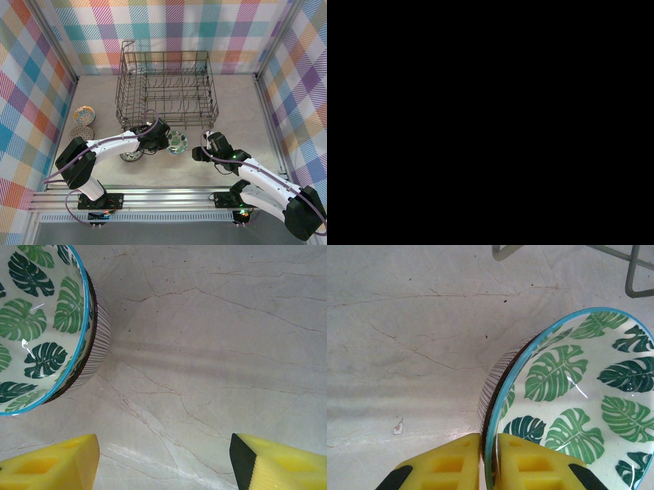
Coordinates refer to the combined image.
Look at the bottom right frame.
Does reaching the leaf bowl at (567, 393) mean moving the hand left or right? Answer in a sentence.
That's right.
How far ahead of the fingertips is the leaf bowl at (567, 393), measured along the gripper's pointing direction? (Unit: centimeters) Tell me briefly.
The leaf bowl at (567, 393): 5.2 centimetres.
